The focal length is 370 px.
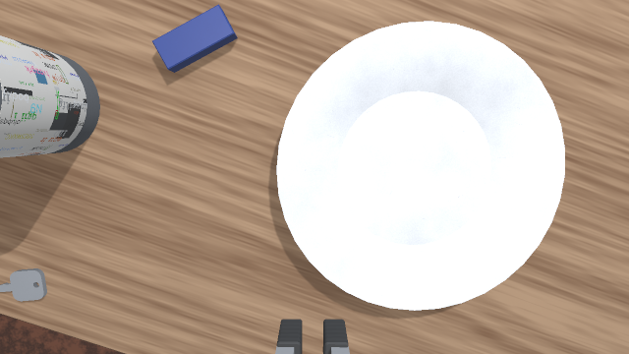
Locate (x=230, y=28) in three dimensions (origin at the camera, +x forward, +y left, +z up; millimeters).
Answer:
(228, 52, 91)

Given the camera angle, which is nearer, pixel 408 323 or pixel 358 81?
pixel 358 81

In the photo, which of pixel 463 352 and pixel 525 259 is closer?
pixel 525 259

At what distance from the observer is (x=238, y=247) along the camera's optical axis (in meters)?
0.258

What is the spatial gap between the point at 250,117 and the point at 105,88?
96mm

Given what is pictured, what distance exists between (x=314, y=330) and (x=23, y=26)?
0.919 ft

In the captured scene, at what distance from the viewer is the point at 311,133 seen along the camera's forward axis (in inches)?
9.30

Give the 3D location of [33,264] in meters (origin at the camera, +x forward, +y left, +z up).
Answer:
(0.256, 0.194, -0.060)

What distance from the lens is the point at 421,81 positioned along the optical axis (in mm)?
241

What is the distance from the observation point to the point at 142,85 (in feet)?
0.800

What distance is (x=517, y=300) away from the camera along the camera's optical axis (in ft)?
0.875

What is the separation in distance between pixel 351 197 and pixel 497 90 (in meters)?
0.115

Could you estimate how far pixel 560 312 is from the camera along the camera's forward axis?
26.9 centimetres

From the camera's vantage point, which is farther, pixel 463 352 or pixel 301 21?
pixel 463 352

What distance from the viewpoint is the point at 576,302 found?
0.879ft

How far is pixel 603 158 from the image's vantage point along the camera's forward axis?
0.256m

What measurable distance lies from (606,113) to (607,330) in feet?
0.515
